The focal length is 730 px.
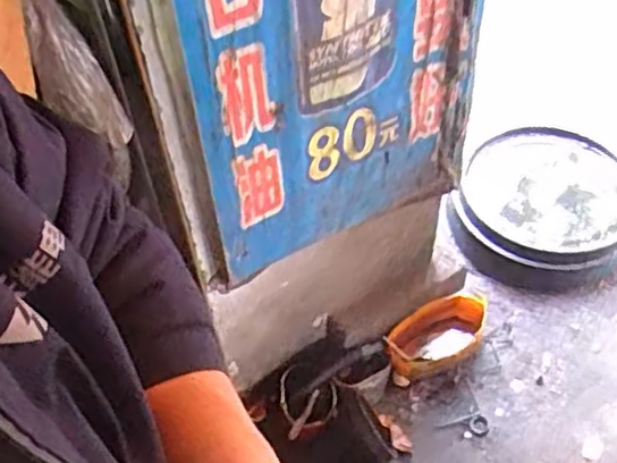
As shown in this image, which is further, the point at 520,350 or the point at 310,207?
the point at 520,350

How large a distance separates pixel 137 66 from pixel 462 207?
966mm

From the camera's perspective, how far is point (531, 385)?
1.531 metres

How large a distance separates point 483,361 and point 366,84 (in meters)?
0.777

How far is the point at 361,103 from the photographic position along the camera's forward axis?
41.62 inches

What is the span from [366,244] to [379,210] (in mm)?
145

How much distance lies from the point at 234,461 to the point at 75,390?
0.303ft

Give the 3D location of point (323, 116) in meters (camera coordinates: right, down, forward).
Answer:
(0.022, -0.163, 1.032)

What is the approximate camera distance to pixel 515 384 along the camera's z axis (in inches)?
60.44

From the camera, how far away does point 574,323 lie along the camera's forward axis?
1.595m

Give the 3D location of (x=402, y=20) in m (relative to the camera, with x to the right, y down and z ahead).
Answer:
(0.126, -0.283, 0.985)

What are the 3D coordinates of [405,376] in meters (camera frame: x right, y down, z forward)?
(0.204, 0.304, 1.538)

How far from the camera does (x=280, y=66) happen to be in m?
0.924

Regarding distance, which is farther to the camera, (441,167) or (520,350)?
(520,350)

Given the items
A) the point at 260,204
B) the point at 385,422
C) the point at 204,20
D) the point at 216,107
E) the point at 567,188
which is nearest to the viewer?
the point at 204,20

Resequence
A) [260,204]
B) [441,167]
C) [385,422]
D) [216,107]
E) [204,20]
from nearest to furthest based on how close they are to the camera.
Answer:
[204,20], [216,107], [260,204], [441,167], [385,422]

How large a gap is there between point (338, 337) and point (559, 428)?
0.482 meters

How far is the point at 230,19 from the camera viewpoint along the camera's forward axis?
84.7 cm

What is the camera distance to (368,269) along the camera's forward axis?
4.646ft

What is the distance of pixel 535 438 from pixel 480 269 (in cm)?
40.3

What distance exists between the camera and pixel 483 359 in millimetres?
1568

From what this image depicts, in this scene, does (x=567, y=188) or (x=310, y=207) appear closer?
(x=310, y=207)

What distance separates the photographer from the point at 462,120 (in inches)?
47.16
